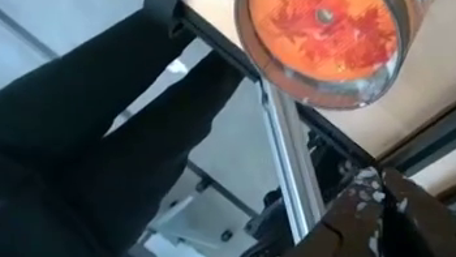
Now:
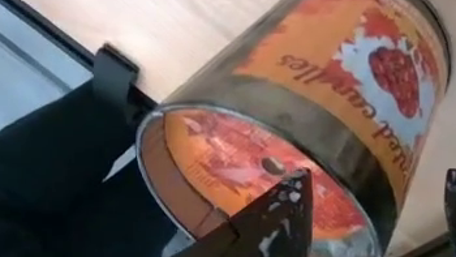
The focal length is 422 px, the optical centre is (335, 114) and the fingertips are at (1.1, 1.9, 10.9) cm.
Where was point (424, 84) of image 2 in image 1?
out of view
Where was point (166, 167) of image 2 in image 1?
[246, 22]
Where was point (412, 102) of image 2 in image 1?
out of view
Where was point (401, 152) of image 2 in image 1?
out of view
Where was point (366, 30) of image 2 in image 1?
out of view
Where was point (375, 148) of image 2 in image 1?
out of view
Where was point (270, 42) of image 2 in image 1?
out of view
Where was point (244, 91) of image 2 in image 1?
out of view
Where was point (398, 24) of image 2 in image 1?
out of view
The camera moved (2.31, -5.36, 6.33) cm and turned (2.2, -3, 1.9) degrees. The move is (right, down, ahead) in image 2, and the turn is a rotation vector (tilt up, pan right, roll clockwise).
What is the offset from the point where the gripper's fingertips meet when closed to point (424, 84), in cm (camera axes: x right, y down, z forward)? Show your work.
Match in image 1: out of view, so can't triangulate
Depth ~ 13.2 cm
Right of the camera = (x - centre x) * depth / focal length = (424 - 335) * 13.2 / 422 = 2.8 cm
Down from the camera = (y - centre y) * depth / focal length = (84 - 114) * 13.2 / 422 = -0.9 cm
Offset = (right, down, depth) - fingertips = (2.8, -0.9, 13.2) - (1.1, 1.9, 10.9) = (1.7, -2.8, 2.3) cm
If I closed now, would that point be between the fingertips? no
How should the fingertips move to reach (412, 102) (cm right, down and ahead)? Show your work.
Match in image 1: out of view, so can't triangulate
Depth ~ 12.3 cm
Right of the camera = (x - centre x) * depth / focal length = (412 - 335) * 12.3 / 422 = 2.2 cm
Down from the camera = (y - centre y) * depth / focal length = (102 - 114) * 12.3 / 422 = -0.3 cm
Offset = (right, down, depth) - fingertips = (2.2, -0.3, 12.3) - (1.1, 1.9, 10.9) = (1.1, -2.2, 1.4) cm
If I closed now, would that point be between the fingertips? no
